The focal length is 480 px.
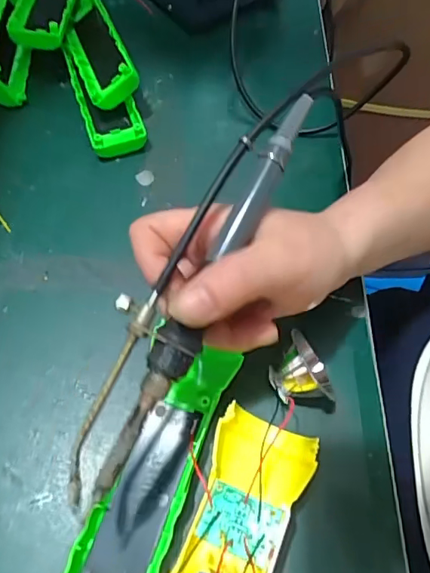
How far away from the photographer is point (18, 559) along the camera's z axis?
25.6 cm

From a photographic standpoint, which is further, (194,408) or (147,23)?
(147,23)

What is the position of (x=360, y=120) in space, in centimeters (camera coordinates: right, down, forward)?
(23.0, -26.1, 73.6)

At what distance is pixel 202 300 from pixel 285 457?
0.121 meters

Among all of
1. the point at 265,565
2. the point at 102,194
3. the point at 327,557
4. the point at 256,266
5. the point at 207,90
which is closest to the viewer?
the point at 256,266

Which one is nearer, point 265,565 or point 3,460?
point 265,565

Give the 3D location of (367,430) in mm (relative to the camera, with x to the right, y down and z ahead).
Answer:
(88, 82, 286)

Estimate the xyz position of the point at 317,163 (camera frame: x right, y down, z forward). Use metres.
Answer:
(0.082, -0.099, 0.380)

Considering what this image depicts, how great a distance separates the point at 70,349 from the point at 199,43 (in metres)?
0.341

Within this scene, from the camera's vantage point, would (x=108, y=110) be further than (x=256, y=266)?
Yes

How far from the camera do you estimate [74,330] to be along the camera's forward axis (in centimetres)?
31.0

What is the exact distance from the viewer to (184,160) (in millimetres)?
384

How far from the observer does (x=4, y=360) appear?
30.2cm

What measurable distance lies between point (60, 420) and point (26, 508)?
4.5 cm

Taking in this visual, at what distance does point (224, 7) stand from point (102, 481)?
1.466 ft

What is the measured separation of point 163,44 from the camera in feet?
1.539

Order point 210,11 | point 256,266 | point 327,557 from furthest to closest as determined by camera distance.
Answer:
point 210,11
point 327,557
point 256,266

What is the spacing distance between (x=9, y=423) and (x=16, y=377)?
0.088 ft

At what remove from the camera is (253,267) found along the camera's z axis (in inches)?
7.96

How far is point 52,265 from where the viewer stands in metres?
0.331

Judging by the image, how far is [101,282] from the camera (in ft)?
1.056

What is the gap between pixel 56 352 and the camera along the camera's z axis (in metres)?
0.304

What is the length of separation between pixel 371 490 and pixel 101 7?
42.4cm
